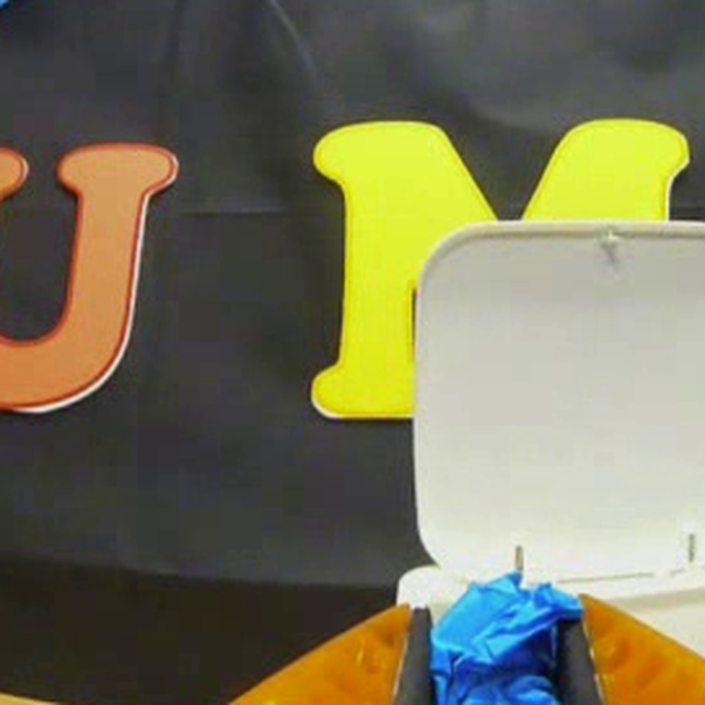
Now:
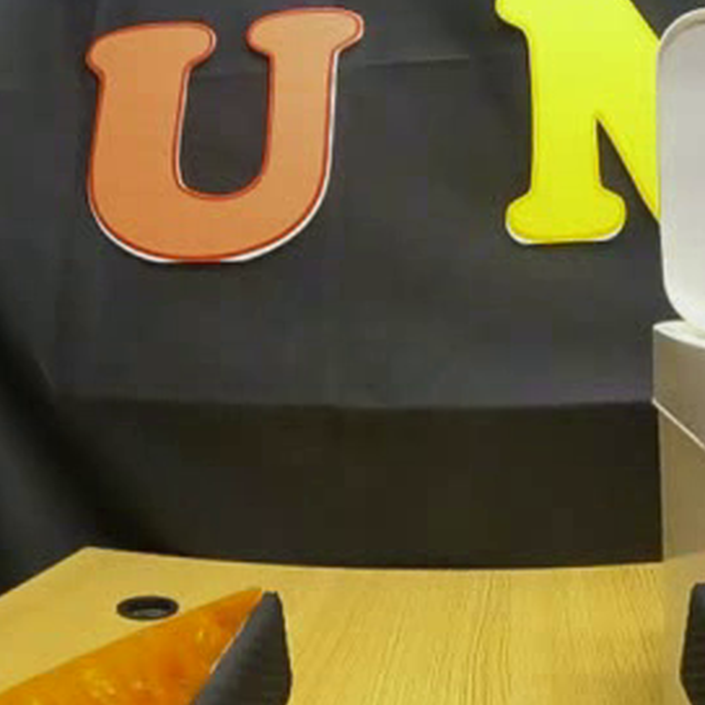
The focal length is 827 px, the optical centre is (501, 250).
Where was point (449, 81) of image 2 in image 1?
[260, 236]
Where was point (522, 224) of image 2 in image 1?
[327, 396]
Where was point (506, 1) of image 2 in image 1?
[325, 151]
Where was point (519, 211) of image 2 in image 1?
[325, 382]
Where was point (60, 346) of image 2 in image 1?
out of view
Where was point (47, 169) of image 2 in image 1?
out of view
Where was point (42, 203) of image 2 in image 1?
out of view
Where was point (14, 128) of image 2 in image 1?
out of view
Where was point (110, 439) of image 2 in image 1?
out of view
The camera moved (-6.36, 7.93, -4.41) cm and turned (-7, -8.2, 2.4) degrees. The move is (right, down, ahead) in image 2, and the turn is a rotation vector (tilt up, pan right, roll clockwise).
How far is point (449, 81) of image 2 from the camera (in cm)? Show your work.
Same point in image 1: (260, 236)
Lens distortion: too large to triangulate
Depth ≈ 73.5 cm
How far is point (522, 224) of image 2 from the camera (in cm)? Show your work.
Same point in image 1: (327, 396)
Lens distortion: too large to triangulate
Depth ≈ 71.1 cm
